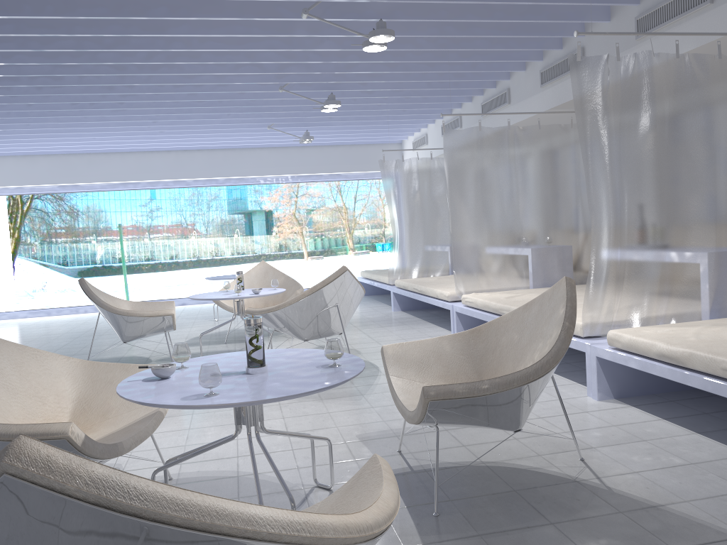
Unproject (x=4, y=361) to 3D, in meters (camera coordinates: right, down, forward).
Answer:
(-1.40, 0.35, 2.46)

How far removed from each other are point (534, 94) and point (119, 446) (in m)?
5.07

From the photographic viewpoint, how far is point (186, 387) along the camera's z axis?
77.3 inches

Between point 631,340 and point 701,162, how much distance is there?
1.19 m

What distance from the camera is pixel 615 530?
6.51 ft

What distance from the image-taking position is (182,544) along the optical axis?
84cm

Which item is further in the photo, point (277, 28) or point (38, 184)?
point (38, 184)

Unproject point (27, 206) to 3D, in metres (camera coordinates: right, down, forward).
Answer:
(-5.92, -1.17, 11.08)

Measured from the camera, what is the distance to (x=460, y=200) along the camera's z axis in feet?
18.2

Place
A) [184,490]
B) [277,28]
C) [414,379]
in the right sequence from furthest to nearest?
[277,28] > [414,379] > [184,490]

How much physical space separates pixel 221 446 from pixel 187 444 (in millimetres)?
189

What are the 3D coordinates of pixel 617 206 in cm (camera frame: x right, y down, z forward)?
(137, -36, 340)

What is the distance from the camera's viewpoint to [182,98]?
21.2ft

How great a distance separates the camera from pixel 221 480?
8.51 ft

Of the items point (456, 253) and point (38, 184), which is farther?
point (38, 184)

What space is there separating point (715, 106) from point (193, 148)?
7.95m

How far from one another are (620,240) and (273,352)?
2083 millimetres

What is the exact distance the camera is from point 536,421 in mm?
3112

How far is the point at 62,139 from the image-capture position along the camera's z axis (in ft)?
27.9

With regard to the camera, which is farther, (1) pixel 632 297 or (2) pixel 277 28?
(2) pixel 277 28

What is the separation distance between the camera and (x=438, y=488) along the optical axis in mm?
2384

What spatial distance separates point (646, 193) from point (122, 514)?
131 inches

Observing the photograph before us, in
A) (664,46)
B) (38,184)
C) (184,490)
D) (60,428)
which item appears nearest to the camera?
(184,490)
